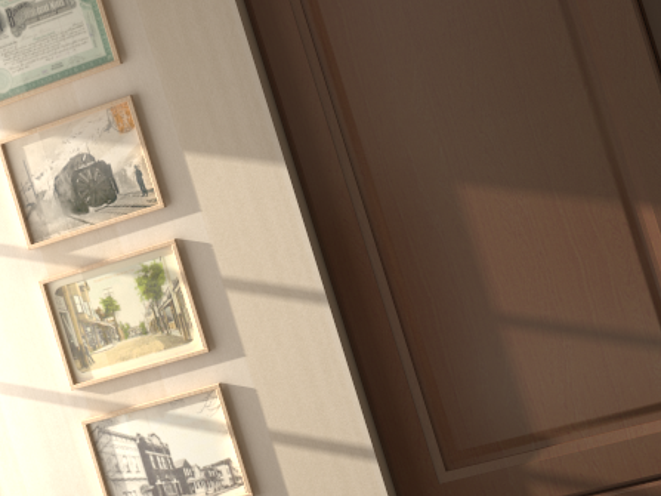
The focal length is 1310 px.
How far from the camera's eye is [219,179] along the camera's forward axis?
2.19m

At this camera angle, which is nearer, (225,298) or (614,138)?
(614,138)

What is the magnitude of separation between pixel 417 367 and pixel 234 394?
0.31 metres

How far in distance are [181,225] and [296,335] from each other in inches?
10.6

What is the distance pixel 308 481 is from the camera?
7.28 ft

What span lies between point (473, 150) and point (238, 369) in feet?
1.77

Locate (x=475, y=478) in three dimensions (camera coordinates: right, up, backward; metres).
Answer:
(0.24, -0.38, -2.19)

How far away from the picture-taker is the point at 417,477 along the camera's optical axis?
221 cm

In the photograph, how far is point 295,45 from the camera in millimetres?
2170

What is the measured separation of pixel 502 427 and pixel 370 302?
294 millimetres

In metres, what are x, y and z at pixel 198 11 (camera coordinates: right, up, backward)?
(-0.22, 0.40, -2.17)

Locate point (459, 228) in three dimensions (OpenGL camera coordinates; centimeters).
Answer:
(21, 3, -215)

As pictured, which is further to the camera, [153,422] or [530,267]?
[153,422]

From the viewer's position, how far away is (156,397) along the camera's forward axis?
2269 mm

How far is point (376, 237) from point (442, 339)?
20 centimetres

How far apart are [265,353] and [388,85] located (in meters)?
0.49

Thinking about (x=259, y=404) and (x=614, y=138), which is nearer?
(x=614, y=138)

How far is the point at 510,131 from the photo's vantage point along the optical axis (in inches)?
82.9

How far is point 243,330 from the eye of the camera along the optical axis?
2.22m

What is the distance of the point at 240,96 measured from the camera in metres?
2.17

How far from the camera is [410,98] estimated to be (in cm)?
214
